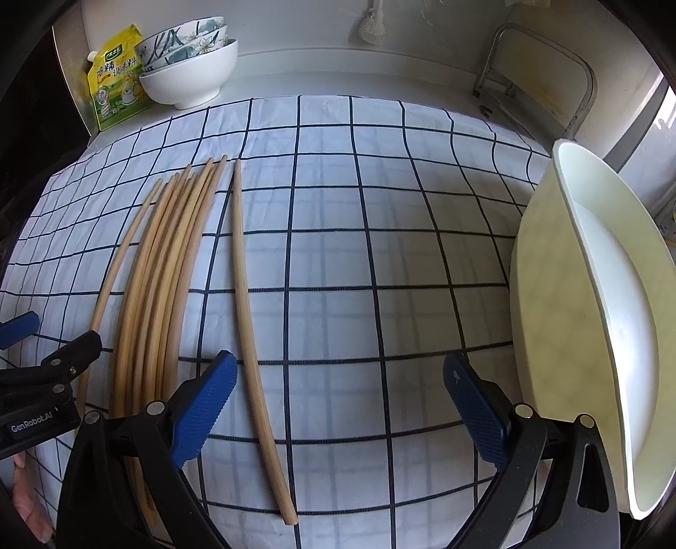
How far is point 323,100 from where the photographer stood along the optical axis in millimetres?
190

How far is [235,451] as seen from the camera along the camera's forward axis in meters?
0.10

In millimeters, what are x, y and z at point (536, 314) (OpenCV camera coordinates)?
(94, 12, 97)

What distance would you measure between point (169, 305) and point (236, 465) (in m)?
0.09

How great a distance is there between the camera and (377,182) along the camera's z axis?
0.581ft

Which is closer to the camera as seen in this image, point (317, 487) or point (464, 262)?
point (317, 487)

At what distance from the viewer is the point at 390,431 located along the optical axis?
0.360ft

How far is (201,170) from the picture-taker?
177mm

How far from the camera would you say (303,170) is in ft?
0.59

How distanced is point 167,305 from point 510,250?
0.749 feet

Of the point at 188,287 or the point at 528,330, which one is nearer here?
the point at 528,330

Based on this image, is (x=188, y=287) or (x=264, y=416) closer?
(x=264, y=416)

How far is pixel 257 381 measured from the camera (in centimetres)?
11.4

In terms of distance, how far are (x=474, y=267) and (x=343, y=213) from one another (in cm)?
9.2

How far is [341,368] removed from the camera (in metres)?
0.12

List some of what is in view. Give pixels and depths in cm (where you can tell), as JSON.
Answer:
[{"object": "large cream basin", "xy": [592, 317]}, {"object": "lone chopstick", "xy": [249, 338], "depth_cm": 12.2}, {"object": "metal rack", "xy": [537, 76]}]

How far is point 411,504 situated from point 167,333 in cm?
15.6

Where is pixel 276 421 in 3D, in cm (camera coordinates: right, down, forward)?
(-3.0, 6.3, 10.9)
